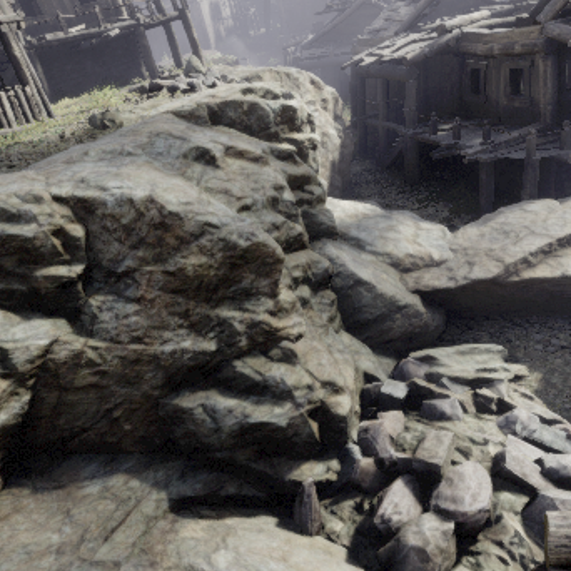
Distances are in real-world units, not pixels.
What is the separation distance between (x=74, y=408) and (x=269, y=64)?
177 feet

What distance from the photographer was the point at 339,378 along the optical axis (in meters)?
9.85

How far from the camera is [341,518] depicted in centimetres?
880

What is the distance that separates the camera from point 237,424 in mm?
8680

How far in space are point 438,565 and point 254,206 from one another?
24.0 ft

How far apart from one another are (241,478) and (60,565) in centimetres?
317

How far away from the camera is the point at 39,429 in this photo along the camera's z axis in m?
8.12

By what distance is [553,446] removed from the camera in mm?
9655

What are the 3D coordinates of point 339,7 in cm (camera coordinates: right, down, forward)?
(355, -1865, 3710)

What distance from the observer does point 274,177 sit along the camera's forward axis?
12.2 metres

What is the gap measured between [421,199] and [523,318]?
8556 millimetres

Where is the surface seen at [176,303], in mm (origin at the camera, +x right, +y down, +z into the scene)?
(-1804, 298, 8644)

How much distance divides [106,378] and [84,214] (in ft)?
8.64

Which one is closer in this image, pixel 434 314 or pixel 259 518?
pixel 259 518

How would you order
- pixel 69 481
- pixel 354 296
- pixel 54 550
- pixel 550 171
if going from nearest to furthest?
pixel 54 550 < pixel 69 481 < pixel 354 296 < pixel 550 171

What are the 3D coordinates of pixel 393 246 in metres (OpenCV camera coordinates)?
(2.80, -1.01, 14.31)

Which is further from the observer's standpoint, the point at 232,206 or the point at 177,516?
the point at 232,206

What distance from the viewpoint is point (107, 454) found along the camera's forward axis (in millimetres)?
8803

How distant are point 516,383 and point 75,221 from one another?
9.72 meters

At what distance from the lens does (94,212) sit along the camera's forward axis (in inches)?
334

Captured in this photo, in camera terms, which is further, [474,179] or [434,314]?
[474,179]

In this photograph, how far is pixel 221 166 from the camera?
1159cm

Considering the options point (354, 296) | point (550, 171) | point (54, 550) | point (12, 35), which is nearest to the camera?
point (54, 550)
